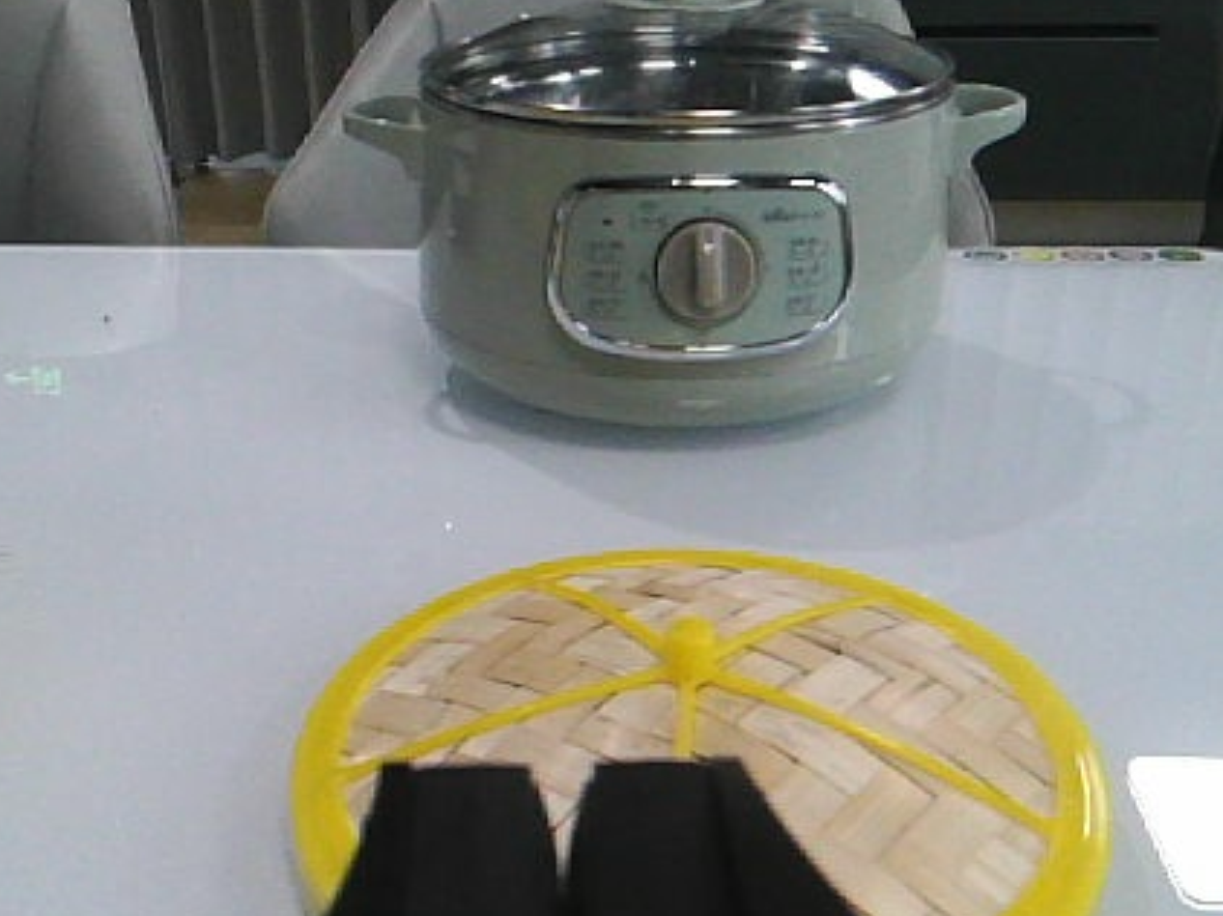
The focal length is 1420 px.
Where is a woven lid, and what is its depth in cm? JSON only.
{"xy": [925, 763], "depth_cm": 36.5}
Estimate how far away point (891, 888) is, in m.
0.333
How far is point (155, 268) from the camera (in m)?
0.850
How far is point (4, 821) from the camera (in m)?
0.398
